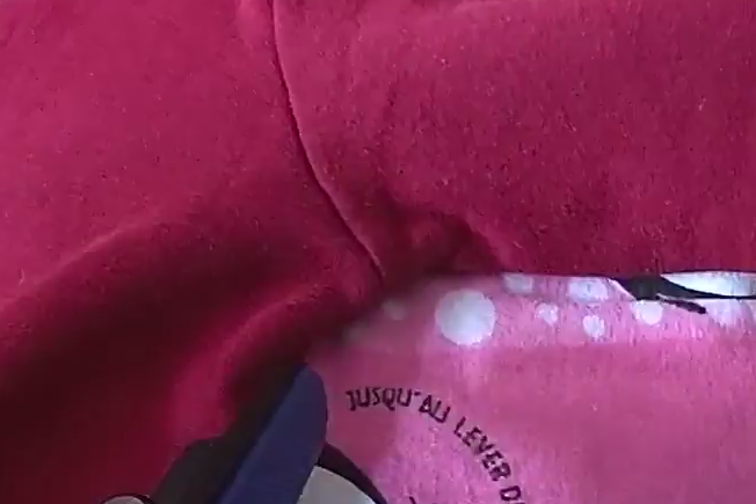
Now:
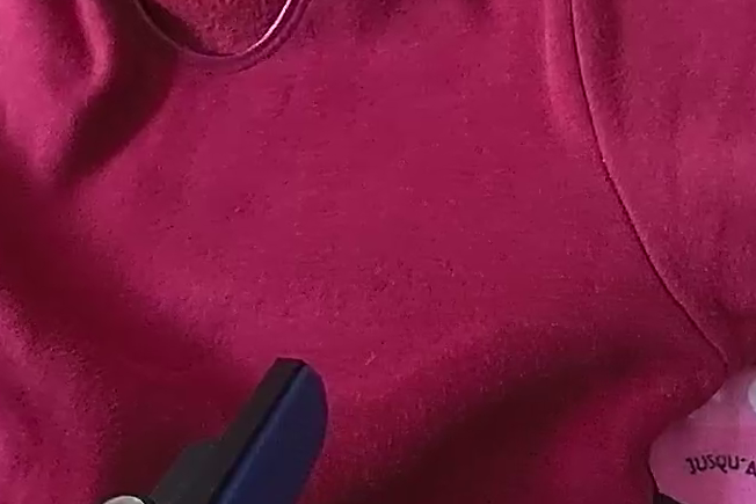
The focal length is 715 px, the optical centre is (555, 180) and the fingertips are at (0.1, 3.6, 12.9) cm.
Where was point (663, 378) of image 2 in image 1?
[297, 284]
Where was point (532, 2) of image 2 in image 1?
out of view
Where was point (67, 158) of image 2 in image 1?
out of view
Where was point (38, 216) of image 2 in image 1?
out of view
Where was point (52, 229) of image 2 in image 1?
out of view
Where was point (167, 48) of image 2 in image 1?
out of view
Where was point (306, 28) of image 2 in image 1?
out of view
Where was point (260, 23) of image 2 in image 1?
out of view
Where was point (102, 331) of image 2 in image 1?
out of view
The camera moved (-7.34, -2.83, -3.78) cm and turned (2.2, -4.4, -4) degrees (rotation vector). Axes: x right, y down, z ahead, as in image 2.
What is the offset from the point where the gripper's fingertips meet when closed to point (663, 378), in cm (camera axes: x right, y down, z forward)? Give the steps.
Same point in image 1: (297, 284)
Lens distortion: small
Without the rotation = (297, 284) rotated by (-2.2, 4.4, 4) degrees = (349, 293)
Parallax in x = 349 - 663 = -314 px
Pixels from centre = 349 - 555 = -206 px
Depth = (focal length * move right - pixels from centre * move ahead) / parallax = (715 * (-7.34) - (-206) * (-3.78)) / (-314) = (-5248.1 - 778.68) / (-314) = -6026.78 / (-314) = 19.2 cm
Right of the camera: about 3.0 cm
Down from the camera: about 5.5 cm
From the fingertips = (right, down, depth) - fingertips = (3.0, 5.5, 19.2) - (0.1, 3.6, 12.9) = (2.9, 1.9, 6.3) cm
Between the fingers? no
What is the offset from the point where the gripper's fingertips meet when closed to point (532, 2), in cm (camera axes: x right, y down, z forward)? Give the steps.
Same point in image 1: out of view, so can't triangulate
Depth by eye: about 25.4 cm
Right of the camera = (x - centre x) * depth / focal length = (532 - 555) * 25.4 / 715 = -0.8 cm
Down from the camera = (y - centre y) * depth / focal length = (2 - 180) * 25.4 / 715 = -6.3 cm
From the fingertips = (right, down, depth) - fingertips = (-0.8, -6.3, 25.4) - (0.1, 3.6, 12.9) = (-0.9, -9.9, 12.5) cm
Between the fingers? no
